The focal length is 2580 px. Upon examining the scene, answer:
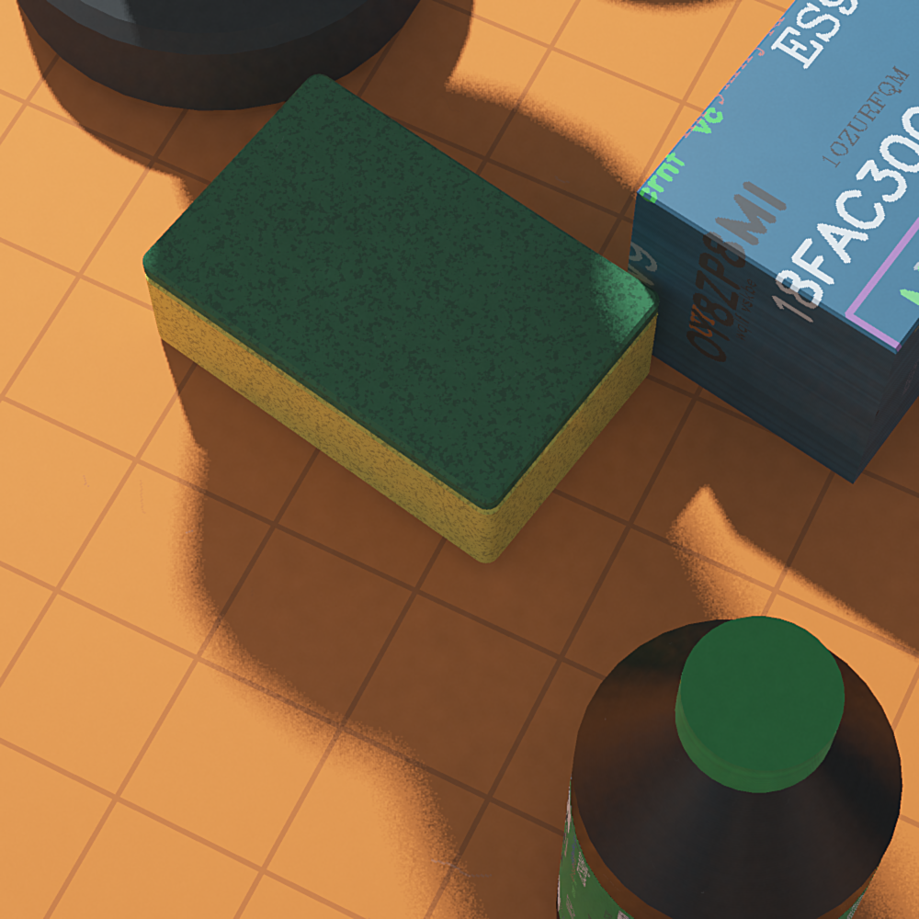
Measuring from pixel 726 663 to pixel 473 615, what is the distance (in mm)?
176

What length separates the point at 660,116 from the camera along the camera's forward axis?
0.705m

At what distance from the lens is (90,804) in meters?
0.623

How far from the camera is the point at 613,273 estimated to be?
63.9 cm

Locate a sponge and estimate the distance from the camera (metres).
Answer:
(402,314), 0.634 metres

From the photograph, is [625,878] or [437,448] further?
[437,448]

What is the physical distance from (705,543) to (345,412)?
0.099 meters

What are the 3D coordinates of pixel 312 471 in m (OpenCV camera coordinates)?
(-0.038, 0.003, 0.660)

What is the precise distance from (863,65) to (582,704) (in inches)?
6.69

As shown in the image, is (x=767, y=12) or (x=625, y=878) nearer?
(x=625, y=878)

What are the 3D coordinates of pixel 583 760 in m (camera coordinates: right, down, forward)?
(0.025, 0.060, 0.512)

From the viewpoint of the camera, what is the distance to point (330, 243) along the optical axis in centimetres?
64.2

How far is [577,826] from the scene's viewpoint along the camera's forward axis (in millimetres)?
518

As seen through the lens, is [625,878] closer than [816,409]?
Yes

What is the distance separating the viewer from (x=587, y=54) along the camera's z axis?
71.4 cm

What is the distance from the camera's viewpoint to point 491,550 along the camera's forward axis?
641 millimetres

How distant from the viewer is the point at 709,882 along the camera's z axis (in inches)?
19.45

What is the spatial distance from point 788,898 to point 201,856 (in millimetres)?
175
